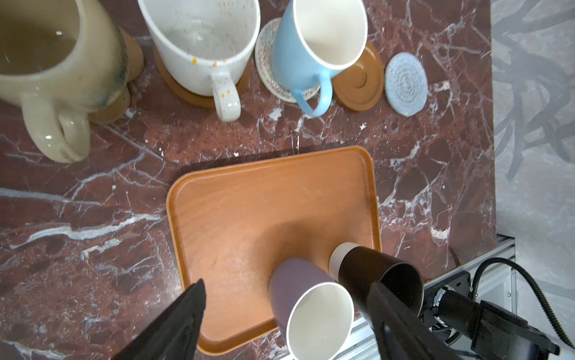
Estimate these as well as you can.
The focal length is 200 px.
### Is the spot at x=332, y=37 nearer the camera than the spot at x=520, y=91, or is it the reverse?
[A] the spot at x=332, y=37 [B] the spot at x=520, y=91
A

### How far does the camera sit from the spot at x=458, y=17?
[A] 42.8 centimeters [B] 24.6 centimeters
A

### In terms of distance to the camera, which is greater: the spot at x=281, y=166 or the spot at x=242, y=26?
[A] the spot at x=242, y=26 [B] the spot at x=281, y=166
B

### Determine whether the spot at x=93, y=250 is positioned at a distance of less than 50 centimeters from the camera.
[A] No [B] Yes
B

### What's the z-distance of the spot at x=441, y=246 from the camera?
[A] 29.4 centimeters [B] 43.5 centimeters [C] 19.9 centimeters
B

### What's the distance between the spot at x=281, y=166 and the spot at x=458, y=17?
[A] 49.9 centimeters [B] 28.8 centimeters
A

